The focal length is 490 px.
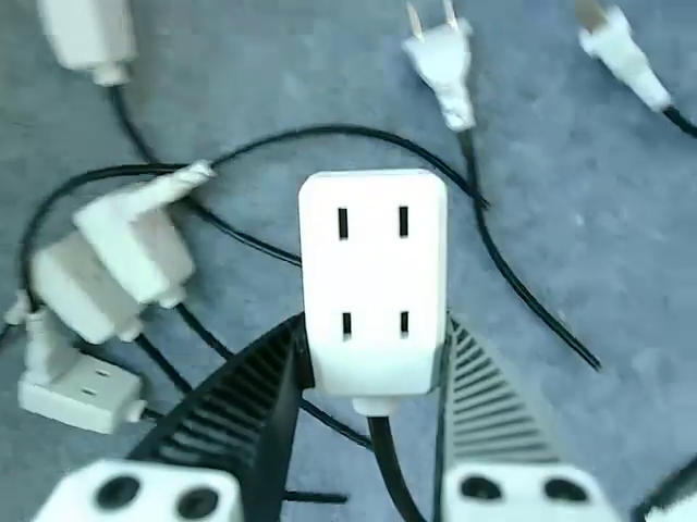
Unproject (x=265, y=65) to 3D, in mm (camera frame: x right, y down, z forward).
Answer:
(-34, -80, 202)

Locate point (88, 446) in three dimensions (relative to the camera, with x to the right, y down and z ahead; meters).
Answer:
(-0.150, 0.107, 0.285)

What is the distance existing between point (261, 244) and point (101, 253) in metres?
0.067

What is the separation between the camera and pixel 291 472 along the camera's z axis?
276 millimetres

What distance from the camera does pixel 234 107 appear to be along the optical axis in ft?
0.685

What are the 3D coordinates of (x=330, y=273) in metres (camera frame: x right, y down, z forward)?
(-0.004, 0.003, 0.109)

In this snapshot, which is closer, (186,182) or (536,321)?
(186,182)

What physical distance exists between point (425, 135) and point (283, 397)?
13.7cm

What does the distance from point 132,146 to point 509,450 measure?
20.3cm

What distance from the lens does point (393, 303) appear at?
0.366ft

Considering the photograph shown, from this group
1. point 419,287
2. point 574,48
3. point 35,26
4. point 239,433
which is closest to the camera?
point 239,433

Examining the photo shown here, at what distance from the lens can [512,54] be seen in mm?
189

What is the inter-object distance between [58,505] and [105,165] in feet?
0.611

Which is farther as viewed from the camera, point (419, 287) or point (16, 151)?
point (16, 151)

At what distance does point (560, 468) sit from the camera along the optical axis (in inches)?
3.04

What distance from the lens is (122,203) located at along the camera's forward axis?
7.81 inches

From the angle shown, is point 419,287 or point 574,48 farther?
point 574,48

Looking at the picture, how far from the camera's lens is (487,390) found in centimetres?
9.8

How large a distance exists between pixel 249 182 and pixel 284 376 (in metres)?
0.132

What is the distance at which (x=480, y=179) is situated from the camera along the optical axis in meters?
0.207

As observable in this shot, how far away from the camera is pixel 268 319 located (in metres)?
0.242

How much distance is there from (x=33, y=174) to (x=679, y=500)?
35.0 cm

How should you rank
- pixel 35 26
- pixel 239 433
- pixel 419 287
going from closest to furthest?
pixel 239 433 → pixel 419 287 → pixel 35 26
